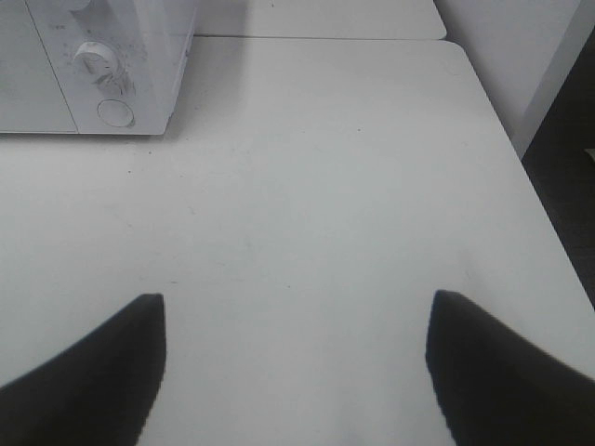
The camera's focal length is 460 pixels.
- If a hand at the photo's centre retreats from the microwave @ [89, 65], does it go right or left?
- Right
- For someone behind the camera facing the same way, is the microwave @ [89, 65] on their left-hand side?
- Yes
